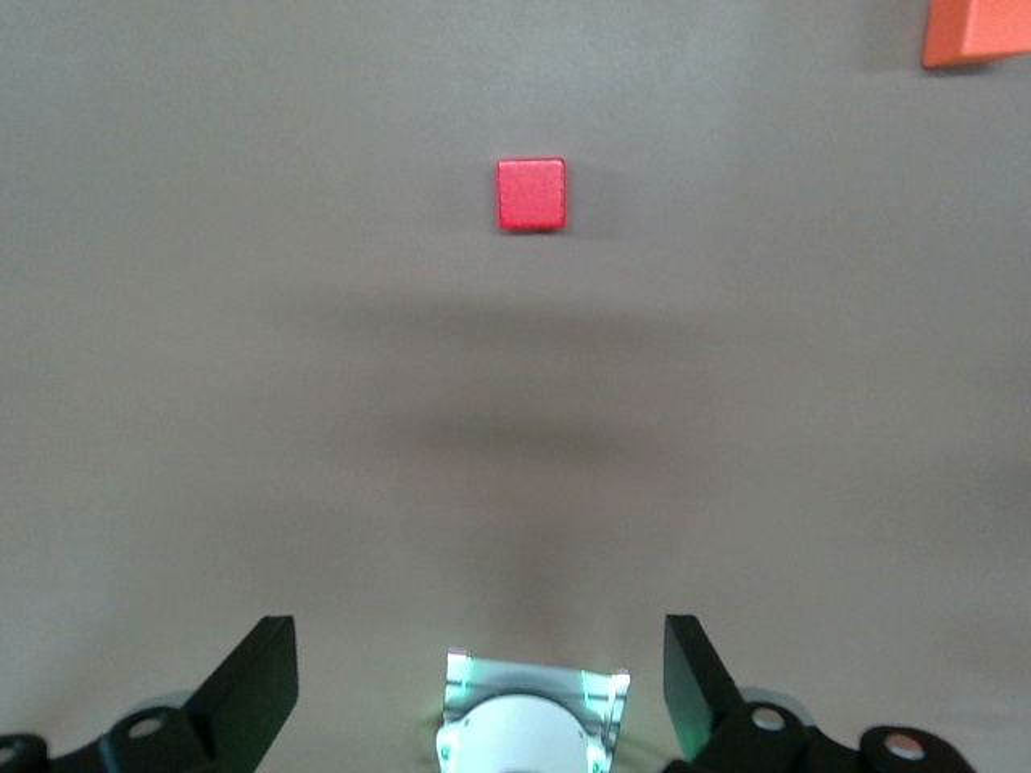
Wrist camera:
To pick up the red block at (532, 192), how wide is it across, in cm? Answer in JSON.
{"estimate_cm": 5.2}
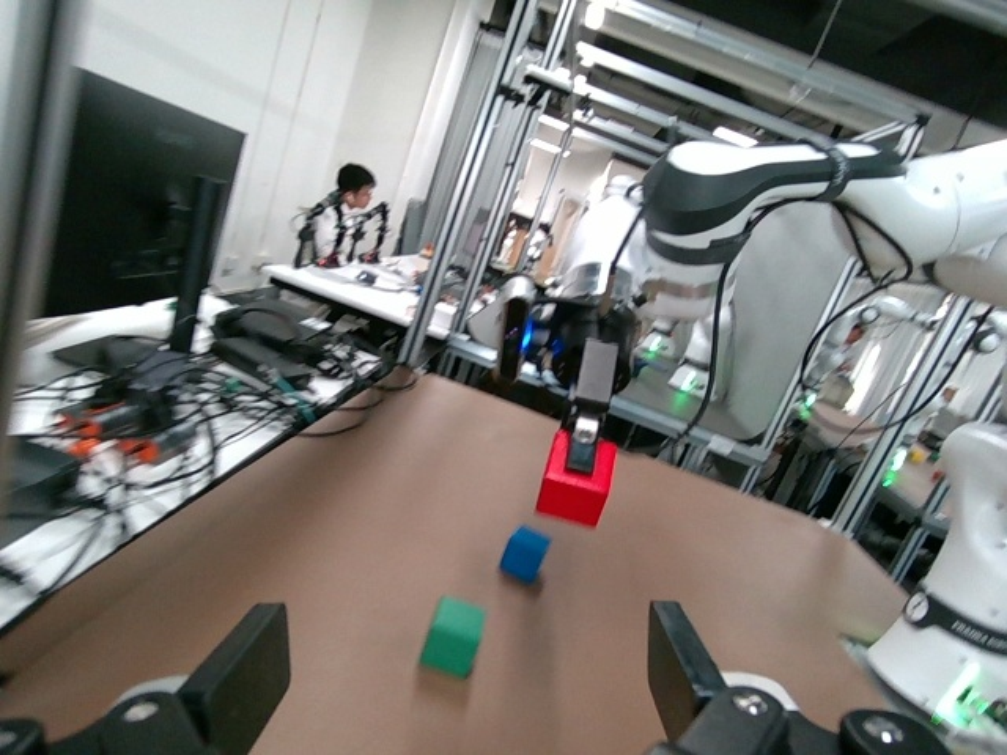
To pick up the green cube at (452, 634), how wide is it across, in cm? Answer in JSON.
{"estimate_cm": 5.0}
